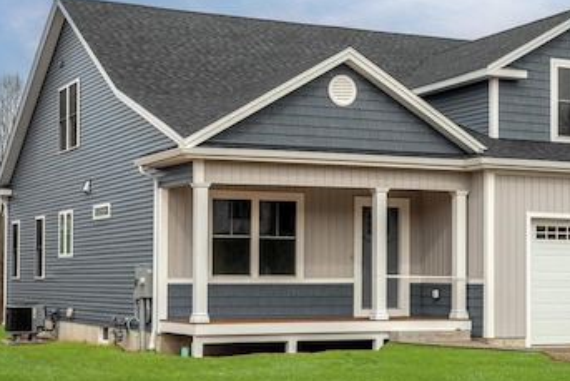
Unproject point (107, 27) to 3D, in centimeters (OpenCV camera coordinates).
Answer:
(-344, -316, 2538)

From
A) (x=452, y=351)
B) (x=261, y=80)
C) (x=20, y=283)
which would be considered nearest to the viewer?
(x=452, y=351)

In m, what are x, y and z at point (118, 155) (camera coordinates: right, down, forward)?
(-2.95, -0.62, 23.39)

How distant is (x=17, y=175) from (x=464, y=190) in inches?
507

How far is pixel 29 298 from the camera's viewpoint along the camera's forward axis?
29.2 metres

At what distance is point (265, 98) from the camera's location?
65.8 ft

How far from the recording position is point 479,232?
21.4 m

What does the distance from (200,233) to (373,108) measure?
11.9 ft

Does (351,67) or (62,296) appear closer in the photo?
(351,67)

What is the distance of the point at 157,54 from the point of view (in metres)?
24.7

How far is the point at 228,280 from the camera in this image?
2156 cm

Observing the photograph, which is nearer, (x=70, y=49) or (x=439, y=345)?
(x=439, y=345)

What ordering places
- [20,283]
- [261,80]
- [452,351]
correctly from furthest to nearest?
[20,283]
[261,80]
[452,351]

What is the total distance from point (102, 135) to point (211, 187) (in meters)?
3.85

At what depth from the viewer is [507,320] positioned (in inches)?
840

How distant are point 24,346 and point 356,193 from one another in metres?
6.56

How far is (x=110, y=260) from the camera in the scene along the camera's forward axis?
928 inches

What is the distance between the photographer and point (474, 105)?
2327 centimetres

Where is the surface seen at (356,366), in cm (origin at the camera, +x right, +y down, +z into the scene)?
(94, 232, 1725)

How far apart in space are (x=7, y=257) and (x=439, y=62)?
11640 mm

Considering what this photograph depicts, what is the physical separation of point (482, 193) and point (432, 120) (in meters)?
1.45

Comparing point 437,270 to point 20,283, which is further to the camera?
point 20,283

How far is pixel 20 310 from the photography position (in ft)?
84.8
